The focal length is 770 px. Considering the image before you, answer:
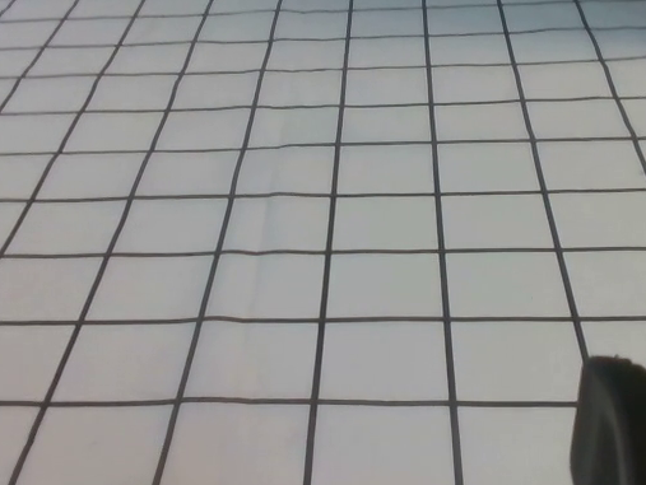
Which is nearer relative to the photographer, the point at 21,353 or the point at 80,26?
the point at 21,353

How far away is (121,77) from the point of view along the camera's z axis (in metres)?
0.43

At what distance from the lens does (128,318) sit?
0.964ft

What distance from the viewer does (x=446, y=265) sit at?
0.997 feet

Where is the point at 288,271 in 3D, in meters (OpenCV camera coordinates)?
(-0.014, 0.012, 0.307)

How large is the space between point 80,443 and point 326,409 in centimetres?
8.1

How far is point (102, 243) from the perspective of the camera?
33.0 centimetres

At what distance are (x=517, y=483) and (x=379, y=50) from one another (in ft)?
0.91

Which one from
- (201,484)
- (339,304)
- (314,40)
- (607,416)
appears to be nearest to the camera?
(607,416)

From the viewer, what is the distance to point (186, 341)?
0.28 metres

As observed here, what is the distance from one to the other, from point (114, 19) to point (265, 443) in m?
0.34

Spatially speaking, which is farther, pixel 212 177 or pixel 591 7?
pixel 591 7

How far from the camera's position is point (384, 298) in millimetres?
292

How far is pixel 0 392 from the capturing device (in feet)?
0.90

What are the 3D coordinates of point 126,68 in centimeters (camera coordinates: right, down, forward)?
(-11.0, -9.8, 44.1)

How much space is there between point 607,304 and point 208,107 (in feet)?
0.74

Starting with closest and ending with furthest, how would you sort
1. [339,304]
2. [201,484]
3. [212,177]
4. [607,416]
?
[607,416]
[201,484]
[339,304]
[212,177]

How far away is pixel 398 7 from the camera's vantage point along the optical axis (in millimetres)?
478

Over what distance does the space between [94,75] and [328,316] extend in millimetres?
232

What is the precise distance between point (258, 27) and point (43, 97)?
0.428ft

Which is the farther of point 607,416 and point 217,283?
point 217,283

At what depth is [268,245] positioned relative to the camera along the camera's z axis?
0.32 m

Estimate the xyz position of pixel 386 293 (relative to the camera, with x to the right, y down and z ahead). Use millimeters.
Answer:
(24, 20, 294)
